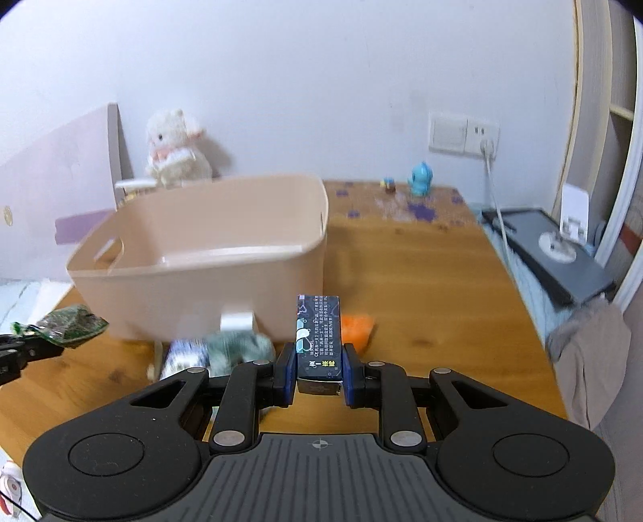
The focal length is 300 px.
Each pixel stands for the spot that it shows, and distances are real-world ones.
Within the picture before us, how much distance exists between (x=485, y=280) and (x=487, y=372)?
164 millimetres

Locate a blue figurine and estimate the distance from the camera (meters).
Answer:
(420, 178), 0.589 meters

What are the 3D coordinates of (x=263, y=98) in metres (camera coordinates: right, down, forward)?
(-0.128, -0.418, 0.580)

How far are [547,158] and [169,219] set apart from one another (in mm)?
863

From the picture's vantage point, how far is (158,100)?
0.58 metres

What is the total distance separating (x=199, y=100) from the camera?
0.59 m

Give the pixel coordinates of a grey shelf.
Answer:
[529, 229]

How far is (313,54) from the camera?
0.51 meters

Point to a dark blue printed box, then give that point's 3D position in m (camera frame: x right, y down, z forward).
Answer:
[319, 333], at (0.000, 0.022, 0.127)

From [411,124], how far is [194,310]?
0.59m

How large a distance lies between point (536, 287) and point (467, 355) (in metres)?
0.32

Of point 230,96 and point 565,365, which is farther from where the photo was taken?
point 230,96

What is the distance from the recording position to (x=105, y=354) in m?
0.31

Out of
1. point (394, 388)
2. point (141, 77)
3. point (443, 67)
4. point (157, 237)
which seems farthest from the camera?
point (141, 77)

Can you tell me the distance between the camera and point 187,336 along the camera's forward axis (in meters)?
0.30

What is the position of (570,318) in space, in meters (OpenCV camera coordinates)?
(0.450, 0.064, 0.399)

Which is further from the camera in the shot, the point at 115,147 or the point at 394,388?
the point at 115,147

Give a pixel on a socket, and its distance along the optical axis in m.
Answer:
(463,134), 0.575 m

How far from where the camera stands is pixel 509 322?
1.058ft

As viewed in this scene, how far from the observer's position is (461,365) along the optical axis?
0.28 m

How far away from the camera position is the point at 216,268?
0.768 ft
